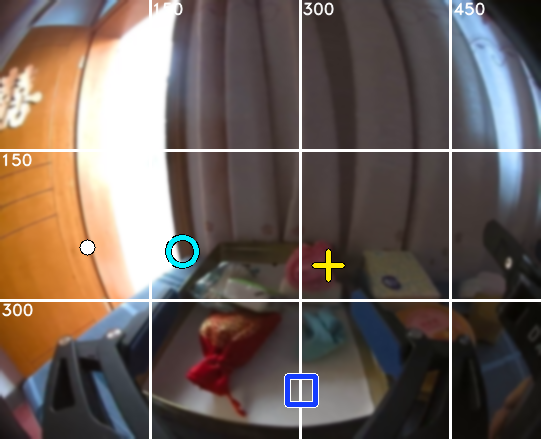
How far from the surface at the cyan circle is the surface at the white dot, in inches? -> 30.7 inches.
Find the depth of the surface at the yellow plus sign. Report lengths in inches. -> 9.2 inches.
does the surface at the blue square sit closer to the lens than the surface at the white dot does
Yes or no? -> Yes.
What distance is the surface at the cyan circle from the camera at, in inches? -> 18.9 inches.
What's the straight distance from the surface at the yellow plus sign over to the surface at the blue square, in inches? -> 5.6 inches.
